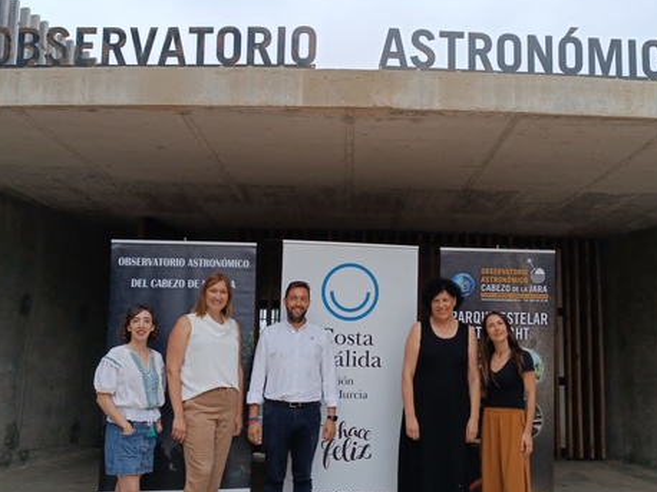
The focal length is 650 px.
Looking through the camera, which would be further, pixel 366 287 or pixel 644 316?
pixel 644 316

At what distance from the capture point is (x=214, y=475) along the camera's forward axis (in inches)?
147

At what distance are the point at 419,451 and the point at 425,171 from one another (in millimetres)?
2312

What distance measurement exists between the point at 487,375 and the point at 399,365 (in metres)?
0.68

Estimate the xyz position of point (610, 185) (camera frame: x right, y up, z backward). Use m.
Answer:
(2.39, 0.51, -5.42)

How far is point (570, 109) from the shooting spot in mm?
3886

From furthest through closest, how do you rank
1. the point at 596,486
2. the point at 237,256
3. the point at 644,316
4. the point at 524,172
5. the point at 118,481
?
1. the point at 644,316
2. the point at 596,486
3. the point at 524,172
4. the point at 237,256
5. the point at 118,481

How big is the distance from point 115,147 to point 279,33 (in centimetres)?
143

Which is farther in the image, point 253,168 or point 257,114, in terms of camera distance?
point 253,168

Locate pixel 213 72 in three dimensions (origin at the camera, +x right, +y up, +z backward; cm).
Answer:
(-68, 103, -398)

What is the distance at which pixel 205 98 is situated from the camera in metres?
3.97

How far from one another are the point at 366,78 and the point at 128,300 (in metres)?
2.02

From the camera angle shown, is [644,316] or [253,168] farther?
[644,316]

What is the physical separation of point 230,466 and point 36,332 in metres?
4.15

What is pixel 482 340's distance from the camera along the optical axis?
4.04m

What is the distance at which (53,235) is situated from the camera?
24.8ft

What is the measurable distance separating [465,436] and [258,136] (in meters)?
2.40

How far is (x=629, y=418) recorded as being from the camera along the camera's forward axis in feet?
24.9

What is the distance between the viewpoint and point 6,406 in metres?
6.75

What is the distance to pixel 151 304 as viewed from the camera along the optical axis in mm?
4183

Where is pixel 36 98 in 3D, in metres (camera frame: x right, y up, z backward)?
(-1.73, 0.87, -4.04)

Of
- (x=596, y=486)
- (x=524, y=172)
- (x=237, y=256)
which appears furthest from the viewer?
(x=596, y=486)

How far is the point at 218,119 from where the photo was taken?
4.24 metres
